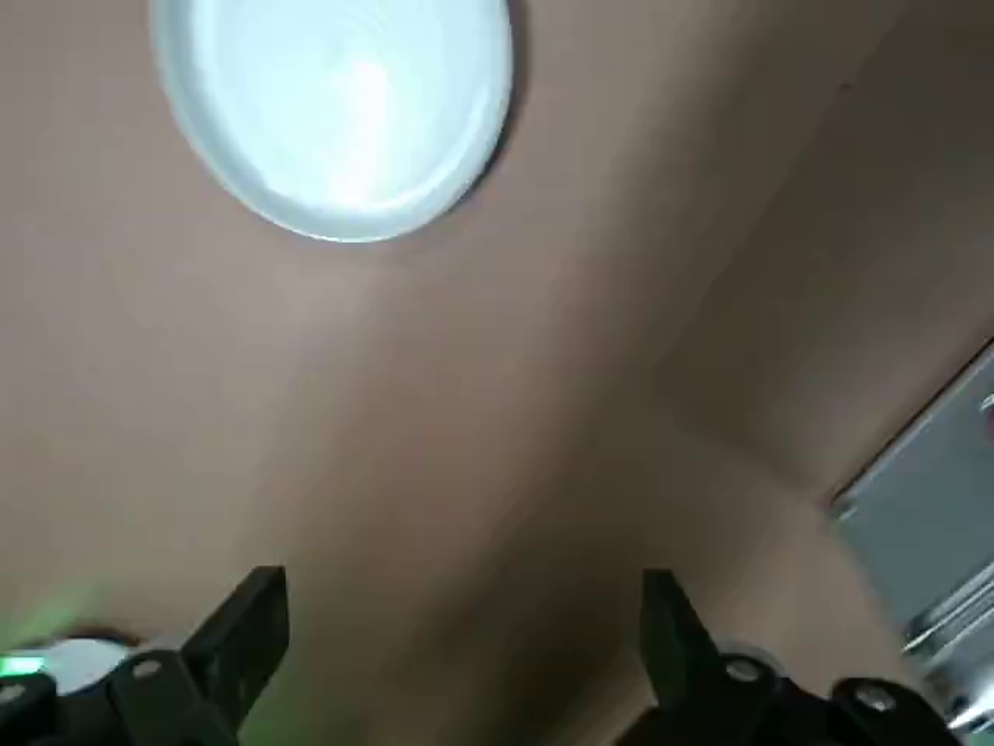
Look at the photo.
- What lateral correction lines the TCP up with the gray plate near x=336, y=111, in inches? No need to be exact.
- 3 in left
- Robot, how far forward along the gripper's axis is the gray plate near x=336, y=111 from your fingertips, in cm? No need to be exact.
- 19 cm
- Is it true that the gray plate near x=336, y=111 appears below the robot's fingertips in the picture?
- no
